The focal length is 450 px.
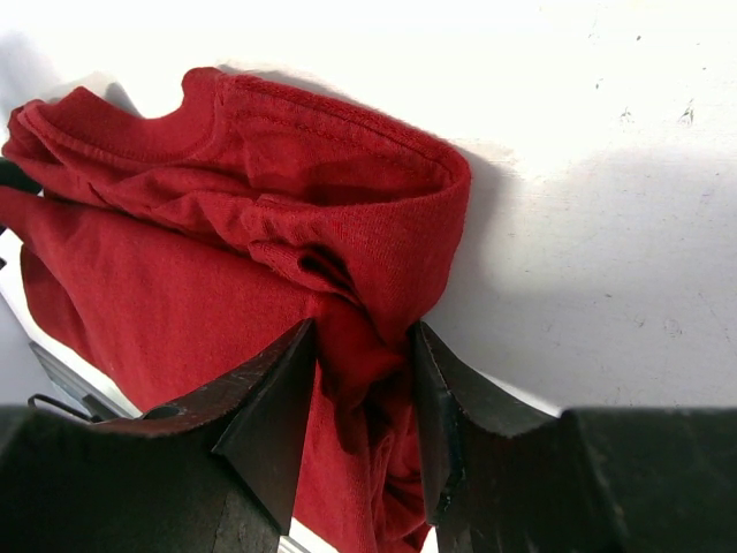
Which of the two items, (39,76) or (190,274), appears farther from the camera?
(39,76)

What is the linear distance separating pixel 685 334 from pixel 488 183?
0.054 metres

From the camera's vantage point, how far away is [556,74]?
0.289 ft

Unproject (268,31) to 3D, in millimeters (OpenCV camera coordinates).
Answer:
(-31, -68, 126)

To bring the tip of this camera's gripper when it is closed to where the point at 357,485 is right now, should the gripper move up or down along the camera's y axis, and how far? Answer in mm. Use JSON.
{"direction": "down", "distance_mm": 44}

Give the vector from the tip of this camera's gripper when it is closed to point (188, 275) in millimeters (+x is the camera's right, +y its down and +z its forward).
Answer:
(-66, -18, 20)

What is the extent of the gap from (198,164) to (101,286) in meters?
0.082

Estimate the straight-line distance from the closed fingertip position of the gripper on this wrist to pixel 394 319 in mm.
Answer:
29

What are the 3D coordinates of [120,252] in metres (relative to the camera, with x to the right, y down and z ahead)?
(-0.109, -0.009, 0.190)

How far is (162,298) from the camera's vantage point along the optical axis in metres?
0.182

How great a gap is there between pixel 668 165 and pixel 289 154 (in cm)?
9.7

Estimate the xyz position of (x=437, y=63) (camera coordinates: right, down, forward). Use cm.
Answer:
(1.3, -4.7, 10.1)

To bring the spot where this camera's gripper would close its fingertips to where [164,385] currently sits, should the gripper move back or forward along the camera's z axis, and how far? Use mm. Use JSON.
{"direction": "forward", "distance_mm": 51}

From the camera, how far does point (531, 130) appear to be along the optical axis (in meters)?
0.096

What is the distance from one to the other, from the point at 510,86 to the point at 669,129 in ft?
0.102

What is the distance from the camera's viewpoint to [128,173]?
18.4cm

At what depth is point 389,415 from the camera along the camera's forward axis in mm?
131

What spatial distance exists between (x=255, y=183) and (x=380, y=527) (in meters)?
0.121

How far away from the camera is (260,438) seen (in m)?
0.084

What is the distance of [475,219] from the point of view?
0.115 m

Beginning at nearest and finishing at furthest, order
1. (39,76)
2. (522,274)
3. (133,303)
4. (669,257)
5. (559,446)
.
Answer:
(559,446)
(669,257)
(522,274)
(133,303)
(39,76)

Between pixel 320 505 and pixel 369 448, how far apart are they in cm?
4.1

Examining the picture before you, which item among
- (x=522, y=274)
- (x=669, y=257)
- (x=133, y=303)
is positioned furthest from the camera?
(x=133, y=303)

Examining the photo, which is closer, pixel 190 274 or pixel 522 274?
pixel 522 274

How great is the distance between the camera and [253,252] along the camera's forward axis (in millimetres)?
148

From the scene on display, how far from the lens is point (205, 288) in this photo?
0.165 meters
